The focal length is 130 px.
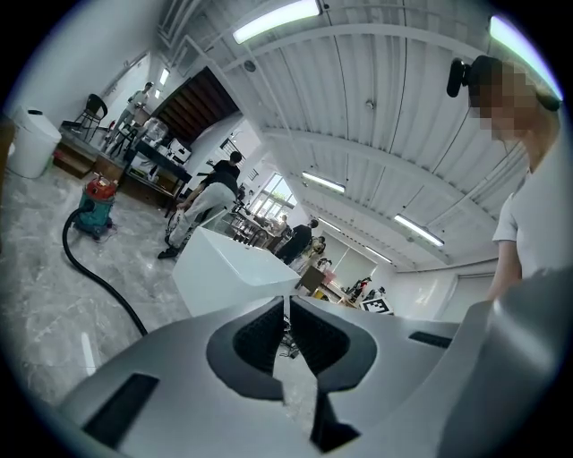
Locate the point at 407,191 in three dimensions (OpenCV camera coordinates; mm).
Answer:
(2246, -721, 1951)

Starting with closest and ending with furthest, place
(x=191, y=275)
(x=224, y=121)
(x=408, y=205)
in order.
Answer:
1. (x=191, y=275)
2. (x=408, y=205)
3. (x=224, y=121)

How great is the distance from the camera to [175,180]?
2148 millimetres

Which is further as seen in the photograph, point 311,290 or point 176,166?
point 311,290

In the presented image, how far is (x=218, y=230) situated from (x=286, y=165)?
2934 mm

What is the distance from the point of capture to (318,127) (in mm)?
2082

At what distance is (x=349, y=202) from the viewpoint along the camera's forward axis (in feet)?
11.780

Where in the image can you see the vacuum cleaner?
(98, 207)

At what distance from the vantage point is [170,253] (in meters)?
1.181

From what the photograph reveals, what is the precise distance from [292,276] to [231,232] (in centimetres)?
306.0

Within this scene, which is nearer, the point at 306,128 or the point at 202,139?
the point at 306,128

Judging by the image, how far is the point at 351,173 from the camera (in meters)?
2.652

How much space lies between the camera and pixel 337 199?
3731 millimetres

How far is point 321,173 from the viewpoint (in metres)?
3.370

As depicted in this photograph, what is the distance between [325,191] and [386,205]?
5.742 ft

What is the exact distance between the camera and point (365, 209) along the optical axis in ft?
11.069

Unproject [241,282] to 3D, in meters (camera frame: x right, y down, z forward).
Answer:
(-0.276, 0.318, 0.785)

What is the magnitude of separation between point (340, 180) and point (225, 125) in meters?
3.168

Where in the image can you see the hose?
(101, 282)
